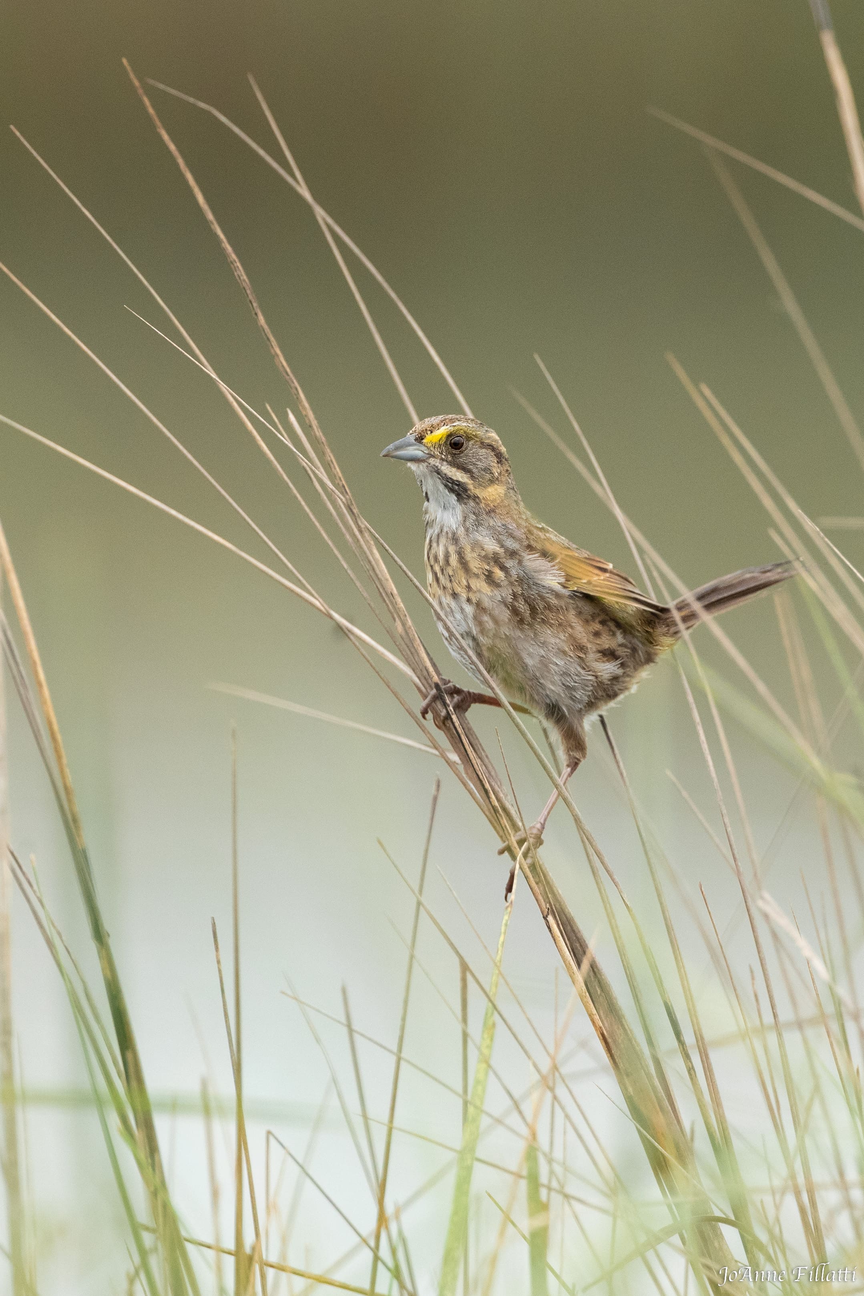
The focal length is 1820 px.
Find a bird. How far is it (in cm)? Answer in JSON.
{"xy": [537, 594], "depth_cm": 49.1}
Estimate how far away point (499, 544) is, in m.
0.49
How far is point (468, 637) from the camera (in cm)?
48.7
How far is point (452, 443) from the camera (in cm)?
50.6
